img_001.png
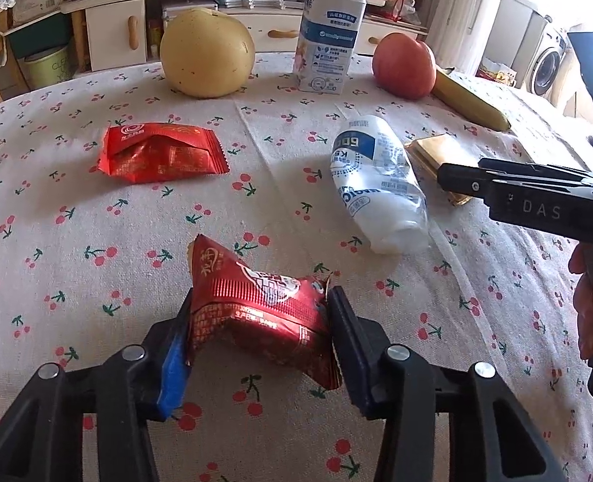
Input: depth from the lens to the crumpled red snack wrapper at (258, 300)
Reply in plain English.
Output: It's about 96 mm away.
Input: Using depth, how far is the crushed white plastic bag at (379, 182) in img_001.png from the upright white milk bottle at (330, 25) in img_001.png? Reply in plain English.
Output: Close to 153 mm.
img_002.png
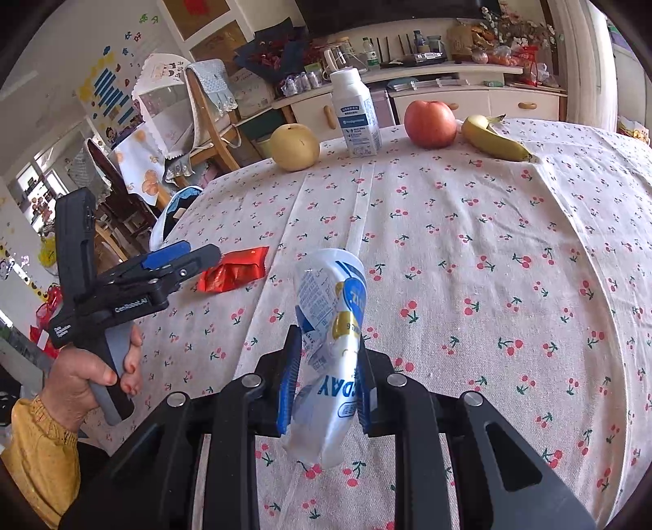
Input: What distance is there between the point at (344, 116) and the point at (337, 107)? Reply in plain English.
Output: That's roughly 17 mm.
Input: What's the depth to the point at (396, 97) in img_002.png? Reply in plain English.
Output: I'd estimate 1038 mm.
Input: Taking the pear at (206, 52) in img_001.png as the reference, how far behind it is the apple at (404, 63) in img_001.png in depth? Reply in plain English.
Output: 75 mm, approximately.
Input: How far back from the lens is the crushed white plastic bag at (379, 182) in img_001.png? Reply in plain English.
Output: About 169 mm.
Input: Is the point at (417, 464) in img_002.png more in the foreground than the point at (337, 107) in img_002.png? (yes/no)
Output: yes
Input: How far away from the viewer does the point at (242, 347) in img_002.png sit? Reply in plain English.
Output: Its depth is about 198 mm.
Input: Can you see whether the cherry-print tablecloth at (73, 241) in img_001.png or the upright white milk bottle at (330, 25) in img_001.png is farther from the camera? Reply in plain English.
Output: The upright white milk bottle lies farther out.
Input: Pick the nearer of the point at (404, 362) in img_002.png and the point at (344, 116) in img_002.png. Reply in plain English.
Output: Should be the point at (404, 362) in img_002.png.
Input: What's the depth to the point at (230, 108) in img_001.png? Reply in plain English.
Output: Maybe 223 mm.
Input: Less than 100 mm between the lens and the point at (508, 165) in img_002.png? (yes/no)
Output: no
